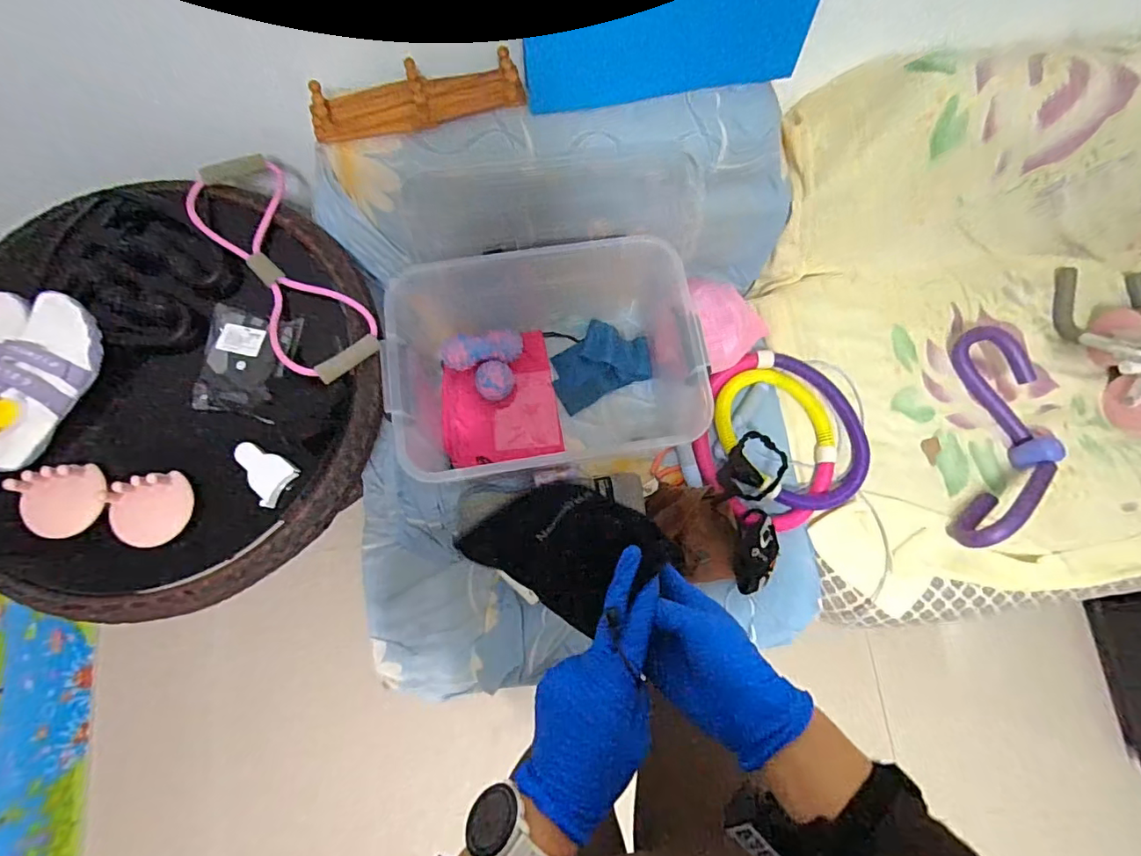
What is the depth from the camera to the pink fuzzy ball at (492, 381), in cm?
96.5
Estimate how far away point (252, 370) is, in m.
0.742
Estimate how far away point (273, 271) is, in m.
0.762
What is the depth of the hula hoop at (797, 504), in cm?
97.2
